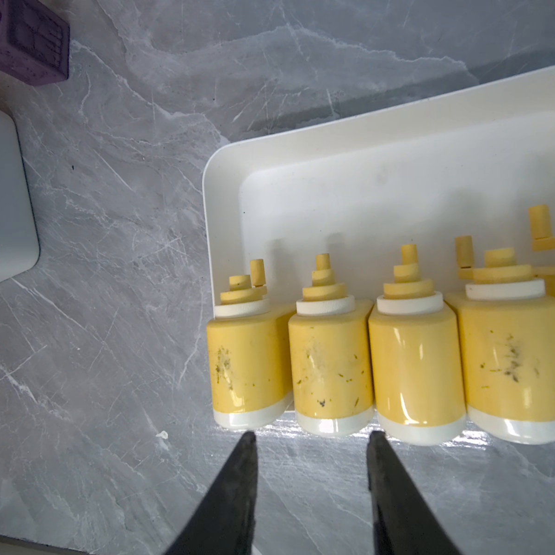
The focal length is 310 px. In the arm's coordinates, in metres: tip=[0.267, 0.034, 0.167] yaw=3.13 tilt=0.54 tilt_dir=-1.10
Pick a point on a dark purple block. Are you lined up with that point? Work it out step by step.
Dark purple block: pixel (19, 37)
Going straight down, the gripper lands at: (352, 374)
Offset right in the picture ≈ -0.322 m
Offset up in the picture ≈ 0.256 m
Picture right, in the arm's axes = (cos(yaw), sin(yaw)) = (cos(3.13), sin(3.13)) = (-1.000, 0.012)
Picture up, in the arm's axes = (-sin(yaw), cos(yaw)) = (-0.012, -1.000)
Move = offset right · picture right + offset up · picture up = -0.322 · (-1.000, 0.012) + 0.256 · (-0.012, -1.000) = (0.319, -0.260) m
New position = tip + move = (0.267, 0.034) + (0.319, -0.260) = (0.586, -0.226) m
Length of the move = √(0.319² + (-0.260)²) = 0.412 m
Lined up (within 0.02 m)? 0.412 ≥ 0.02, so no
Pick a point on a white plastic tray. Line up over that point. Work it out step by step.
White plastic tray: pixel (422, 172)
Going straight down, the gripper lands at: (352, 374)
Offset right in the picture ≈ 0.040 m
Offset up in the picture ≈ 0.121 m
Picture right, in the arm's axes = (cos(yaw), sin(yaw)) = (cos(3.13), sin(3.13)) = (-1.000, 0.012)
Picture up, in the arm's axes = (-sin(yaw), cos(yaw)) = (-0.012, -1.000)
Move = offset right · picture right + offset up · picture up = 0.040 · (-1.000, 0.012) + 0.121 · (-0.012, -1.000) = (-0.041, -0.121) m
New position = tip + move = (0.267, 0.034) + (-0.041, -0.121) = (0.226, -0.087) m
Length of the move = √((-0.041)² + (-0.121)²) = 0.128 m
Lined up already (within 0.02 m)? 0.128 ≥ 0.02, so no
